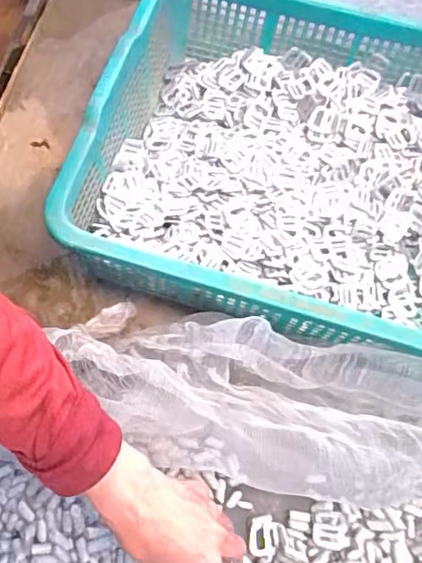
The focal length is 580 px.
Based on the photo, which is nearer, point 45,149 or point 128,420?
point 128,420

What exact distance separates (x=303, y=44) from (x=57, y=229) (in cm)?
40.8

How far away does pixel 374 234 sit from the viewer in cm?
64.3

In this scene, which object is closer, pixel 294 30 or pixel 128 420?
pixel 128 420

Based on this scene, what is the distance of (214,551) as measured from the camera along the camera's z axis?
420 millimetres

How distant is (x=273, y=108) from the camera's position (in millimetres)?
679

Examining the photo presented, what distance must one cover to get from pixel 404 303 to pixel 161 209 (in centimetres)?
27.7

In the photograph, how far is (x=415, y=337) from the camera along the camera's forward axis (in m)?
0.495

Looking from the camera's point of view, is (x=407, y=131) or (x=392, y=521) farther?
(x=407, y=131)

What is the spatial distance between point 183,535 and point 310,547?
154 millimetres

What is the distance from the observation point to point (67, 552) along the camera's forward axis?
46.4 cm

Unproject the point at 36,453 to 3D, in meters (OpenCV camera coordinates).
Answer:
(-0.114, 0.111, 0.362)

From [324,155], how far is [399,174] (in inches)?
3.37

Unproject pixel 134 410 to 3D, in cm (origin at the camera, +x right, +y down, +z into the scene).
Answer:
(-6.7, 10.9, 48.3)

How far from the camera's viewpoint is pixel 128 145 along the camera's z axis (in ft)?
2.049

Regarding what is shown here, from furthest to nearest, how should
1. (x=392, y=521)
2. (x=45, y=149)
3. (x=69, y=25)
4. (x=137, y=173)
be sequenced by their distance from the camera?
(x=69, y=25), (x=45, y=149), (x=137, y=173), (x=392, y=521)

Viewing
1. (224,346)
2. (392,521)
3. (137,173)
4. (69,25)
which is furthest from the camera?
(69,25)

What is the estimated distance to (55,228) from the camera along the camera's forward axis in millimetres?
491

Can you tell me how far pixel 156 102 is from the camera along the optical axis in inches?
28.07

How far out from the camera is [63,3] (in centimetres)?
79.6

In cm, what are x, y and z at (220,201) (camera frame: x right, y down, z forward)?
(0.7, -8.3, 60.2)

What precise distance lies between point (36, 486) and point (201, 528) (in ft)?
0.529

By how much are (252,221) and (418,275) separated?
0.195 m
